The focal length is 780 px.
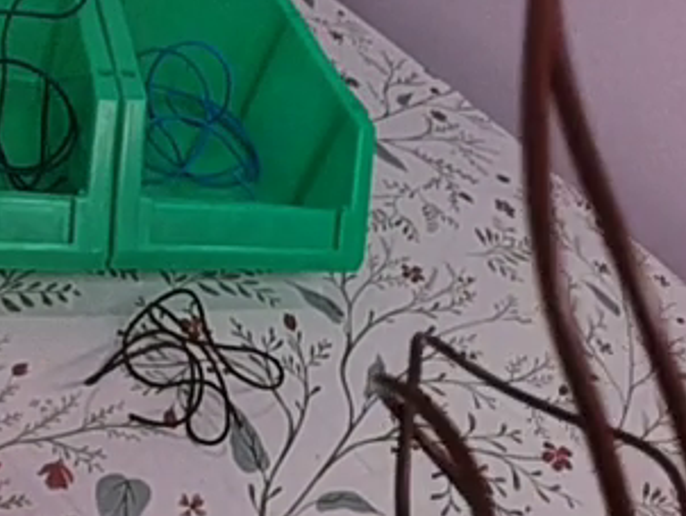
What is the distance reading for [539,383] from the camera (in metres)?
0.39

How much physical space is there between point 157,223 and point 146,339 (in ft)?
0.16

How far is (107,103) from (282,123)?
136mm

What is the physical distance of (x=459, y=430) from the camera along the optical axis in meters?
0.35

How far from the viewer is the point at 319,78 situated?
38.2 centimetres

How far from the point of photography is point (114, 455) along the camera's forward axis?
0.27m

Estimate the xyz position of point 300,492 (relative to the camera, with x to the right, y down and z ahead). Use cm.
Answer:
(-1.8, 8.9, 28.9)

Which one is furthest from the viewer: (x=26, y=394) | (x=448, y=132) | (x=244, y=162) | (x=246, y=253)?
(x=448, y=132)

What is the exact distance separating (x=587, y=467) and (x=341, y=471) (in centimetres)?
13.3

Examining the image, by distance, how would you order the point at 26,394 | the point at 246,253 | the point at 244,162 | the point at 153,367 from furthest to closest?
1. the point at 244,162
2. the point at 246,253
3. the point at 153,367
4. the point at 26,394

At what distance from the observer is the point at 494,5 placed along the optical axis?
64.9cm

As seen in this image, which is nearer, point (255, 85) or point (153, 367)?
point (153, 367)

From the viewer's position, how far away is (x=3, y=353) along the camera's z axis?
28.0 centimetres

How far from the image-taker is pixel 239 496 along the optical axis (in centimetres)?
27.6

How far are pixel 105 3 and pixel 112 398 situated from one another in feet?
0.59

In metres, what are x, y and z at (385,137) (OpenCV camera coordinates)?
(0.028, -0.082, 0.522)

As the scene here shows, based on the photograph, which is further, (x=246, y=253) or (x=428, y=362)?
(x=428, y=362)

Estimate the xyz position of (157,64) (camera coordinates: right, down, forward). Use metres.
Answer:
(-0.108, -0.110, 0.430)

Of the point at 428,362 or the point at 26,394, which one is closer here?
the point at 26,394

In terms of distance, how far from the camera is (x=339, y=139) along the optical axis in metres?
0.36

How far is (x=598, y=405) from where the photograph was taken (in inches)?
15.42

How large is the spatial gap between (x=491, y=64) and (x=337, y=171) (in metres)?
0.36

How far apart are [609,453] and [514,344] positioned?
8.0cm
